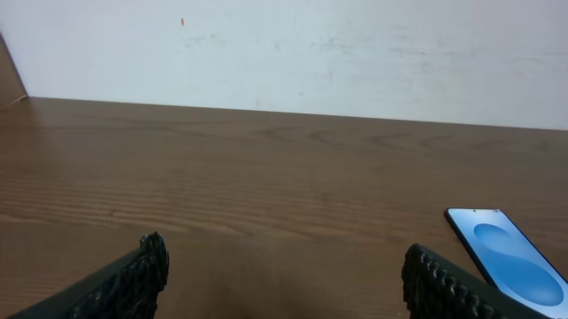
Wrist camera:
How far does the camera sit from point (436,218)?
A) 1019 millimeters B) 1708 millimeters C) 363 millimeters D) 608 millimeters
Answer: C
Let me know whether point (429,289) is farther from the camera than 37 millimeters.
A) No B) Yes
Answer: B
I want to know how far point (247,87) is from point (442,237).
A) 44 millimeters B) 94 millimeters C) 203 millimeters D) 438 millimeters
Answer: D
how far away is point (250,212) from the camera in this shot
A) 1328 millimeters B) 355 millimeters C) 687 millimeters D) 2567 millimeters
Answer: B
Order point (247,87) and point (14,259) by distance to the camera: which is closest?
A) point (14,259) B) point (247,87)
Answer: A
Camera distance of point (442,237)?
A) 337 millimeters B) 137 millimeters C) 215 millimeters D) 87 millimeters
Answer: A
